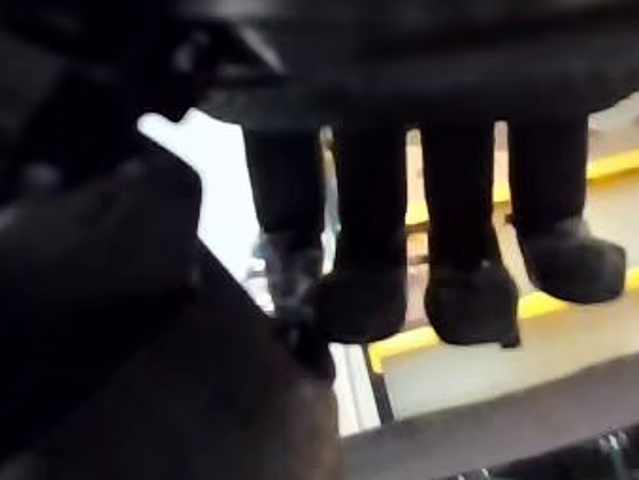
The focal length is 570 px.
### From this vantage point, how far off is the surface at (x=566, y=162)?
Close to 11.3 centimetres.

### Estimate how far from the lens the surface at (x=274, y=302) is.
About 11.8 centimetres from the camera.

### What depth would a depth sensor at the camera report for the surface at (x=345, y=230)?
Maybe 12.0 centimetres.

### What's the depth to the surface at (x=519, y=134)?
Roughly 11.1 centimetres.

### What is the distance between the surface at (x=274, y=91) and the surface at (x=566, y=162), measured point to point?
Just about 7.2 centimetres.

